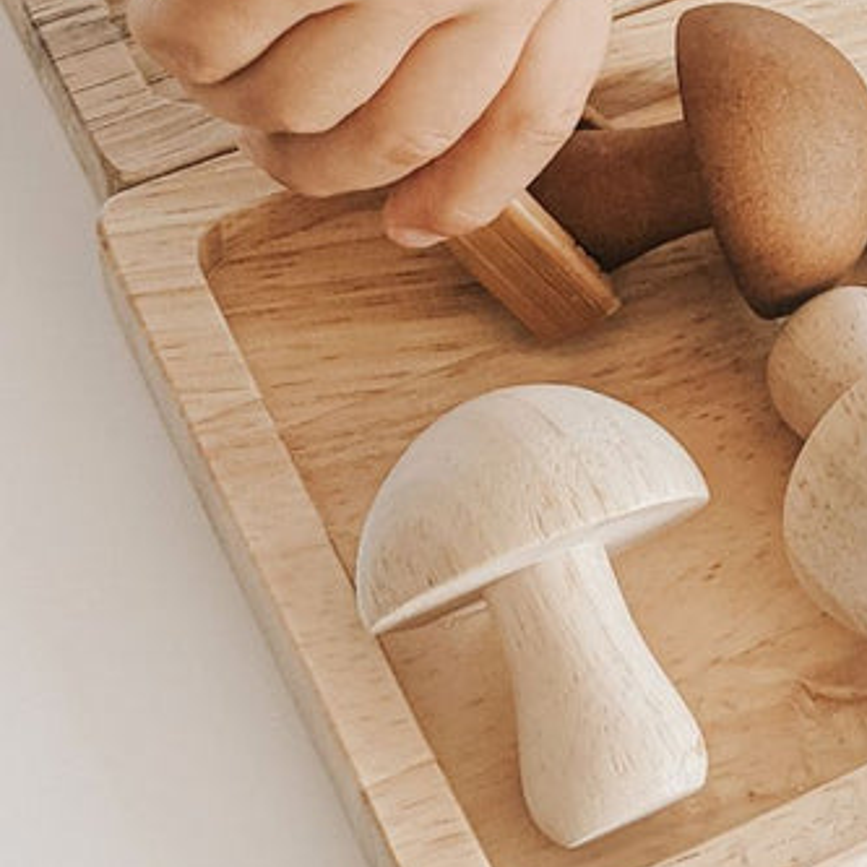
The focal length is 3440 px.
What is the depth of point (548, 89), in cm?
37.6
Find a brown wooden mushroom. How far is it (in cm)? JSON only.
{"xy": [738, 160], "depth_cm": 40.0}
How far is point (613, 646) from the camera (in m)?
0.377
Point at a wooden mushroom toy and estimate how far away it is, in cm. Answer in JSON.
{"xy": [545, 587], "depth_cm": 37.7}
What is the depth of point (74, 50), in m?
0.436
